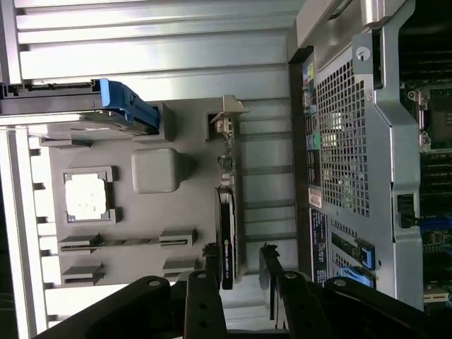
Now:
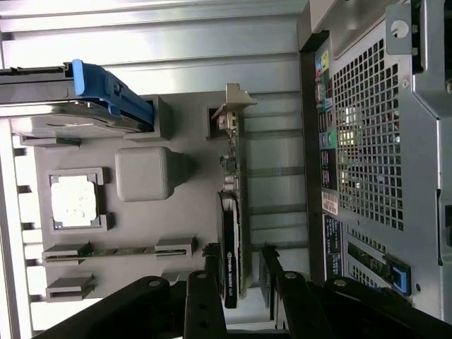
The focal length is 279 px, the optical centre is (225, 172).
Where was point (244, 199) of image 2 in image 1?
[238, 194]
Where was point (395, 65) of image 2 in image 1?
[362, 81]
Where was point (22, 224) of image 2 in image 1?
[37, 218]
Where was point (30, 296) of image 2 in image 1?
[44, 283]
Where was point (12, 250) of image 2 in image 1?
[28, 242]
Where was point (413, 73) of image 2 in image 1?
[374, 89]
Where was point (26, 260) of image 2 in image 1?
[41, 251]
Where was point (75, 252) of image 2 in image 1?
[87, 242]
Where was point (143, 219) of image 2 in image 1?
[148, 213]
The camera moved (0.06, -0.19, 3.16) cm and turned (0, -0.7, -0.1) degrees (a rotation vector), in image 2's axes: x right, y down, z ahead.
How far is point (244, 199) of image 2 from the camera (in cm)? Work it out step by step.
In image 1: (238, 194)
Lens distortion: small
Without the rotation = (238, 194) rotated by (0, 0.7, 0.1) degrees = (241, 194)
Shift in y = 194 - 199 = -5 px, too small to triangulate
Estimated depth ~ 28.8 cm
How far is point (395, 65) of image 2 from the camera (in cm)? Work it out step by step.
In image 1: (362, 81)
Lens distortion: small
Without the rotation = (362, 81) rotated by (0, 0.7, 0.1) degrees = (366, 81)
Shift in x = 366 - 395 = -29 px
Pixels from centre = 366 - 225 = 141 px
Depth = (focal length * move right - pixels from centre * move ahead) / shift = (279 * 0.06 - 141 * 3.16) / (-29) = (16.74 - 445.56) / (-29) = -428.82 / (-29) = 14.8 cm
